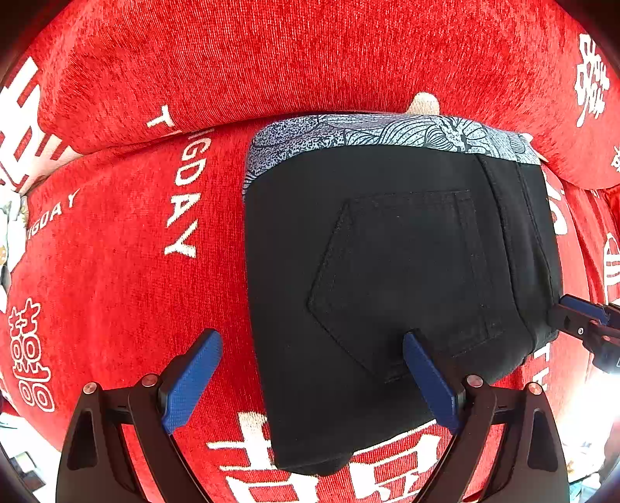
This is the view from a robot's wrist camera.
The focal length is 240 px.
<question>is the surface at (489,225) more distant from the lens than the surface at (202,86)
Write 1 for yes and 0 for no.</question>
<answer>0</answer>
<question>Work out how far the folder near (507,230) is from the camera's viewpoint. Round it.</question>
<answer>Not in the image</answer>
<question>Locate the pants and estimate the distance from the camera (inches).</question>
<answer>(388,279), 6 inches</answer>
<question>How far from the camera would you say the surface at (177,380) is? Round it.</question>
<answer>3 inches</answer>
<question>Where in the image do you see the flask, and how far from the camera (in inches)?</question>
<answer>Not in view</answer>
